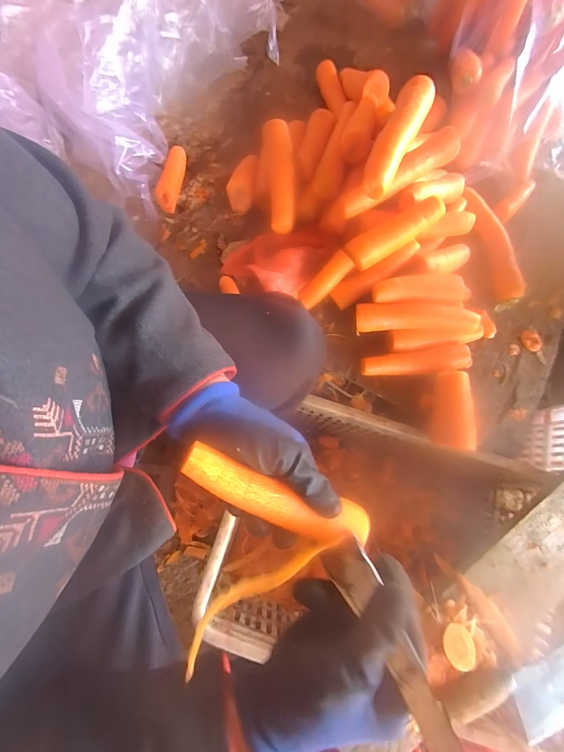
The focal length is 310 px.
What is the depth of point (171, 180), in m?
0.529
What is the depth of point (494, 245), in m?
0.511
